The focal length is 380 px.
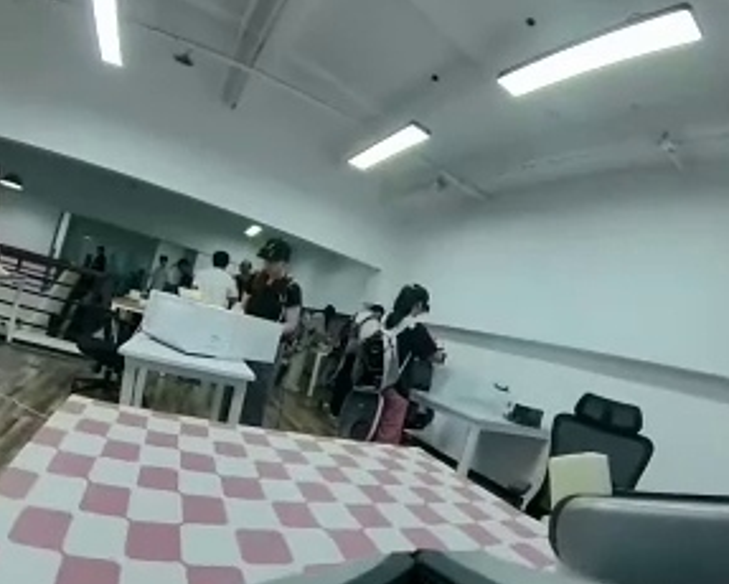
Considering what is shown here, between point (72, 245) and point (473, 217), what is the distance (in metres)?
5.551

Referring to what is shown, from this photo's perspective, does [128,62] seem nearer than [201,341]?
No

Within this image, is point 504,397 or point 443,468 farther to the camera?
point 504,397

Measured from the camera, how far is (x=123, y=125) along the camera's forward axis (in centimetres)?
404.1

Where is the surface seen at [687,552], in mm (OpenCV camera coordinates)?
(91, 69, 69)

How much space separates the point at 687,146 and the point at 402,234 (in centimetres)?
374.0

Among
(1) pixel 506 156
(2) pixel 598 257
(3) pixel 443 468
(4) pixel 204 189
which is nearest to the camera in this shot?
(3) pixel 443 468

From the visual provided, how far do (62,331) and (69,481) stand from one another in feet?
19.084

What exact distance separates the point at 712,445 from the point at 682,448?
204mm

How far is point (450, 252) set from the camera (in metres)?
4.507

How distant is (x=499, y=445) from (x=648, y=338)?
1.567 metres

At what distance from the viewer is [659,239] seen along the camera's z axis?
2.475 meters

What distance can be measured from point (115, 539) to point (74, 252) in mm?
6247

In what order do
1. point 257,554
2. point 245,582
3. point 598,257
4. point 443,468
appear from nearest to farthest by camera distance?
point 245,582 < point 257,554 < point 443,468 < point 598,257

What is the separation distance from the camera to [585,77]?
247.5 cm

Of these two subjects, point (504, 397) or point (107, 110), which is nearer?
point (504, 397)

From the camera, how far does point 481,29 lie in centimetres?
253.1

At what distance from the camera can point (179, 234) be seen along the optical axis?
219.28 inches

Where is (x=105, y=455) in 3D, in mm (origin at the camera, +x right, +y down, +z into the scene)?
(-439, 252, 542)

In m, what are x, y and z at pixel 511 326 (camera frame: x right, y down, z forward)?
(1.371, 0.292, 3.418)

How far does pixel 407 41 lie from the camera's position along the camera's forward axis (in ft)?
9.850

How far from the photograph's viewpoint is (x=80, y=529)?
342 millimetres

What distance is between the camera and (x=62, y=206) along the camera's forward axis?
15.718 feet
